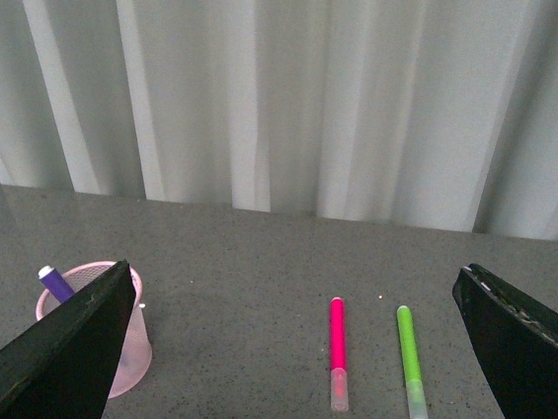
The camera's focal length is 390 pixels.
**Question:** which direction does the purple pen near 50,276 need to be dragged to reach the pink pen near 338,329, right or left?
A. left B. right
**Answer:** B.

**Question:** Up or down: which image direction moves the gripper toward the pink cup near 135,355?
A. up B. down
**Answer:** B.

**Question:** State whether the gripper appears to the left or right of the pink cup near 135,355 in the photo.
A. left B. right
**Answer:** B.

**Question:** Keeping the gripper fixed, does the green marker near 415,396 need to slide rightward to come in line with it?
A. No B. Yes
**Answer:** A.

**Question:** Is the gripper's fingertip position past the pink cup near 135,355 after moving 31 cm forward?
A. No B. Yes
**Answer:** B.

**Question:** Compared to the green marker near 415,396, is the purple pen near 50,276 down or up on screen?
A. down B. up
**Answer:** B.

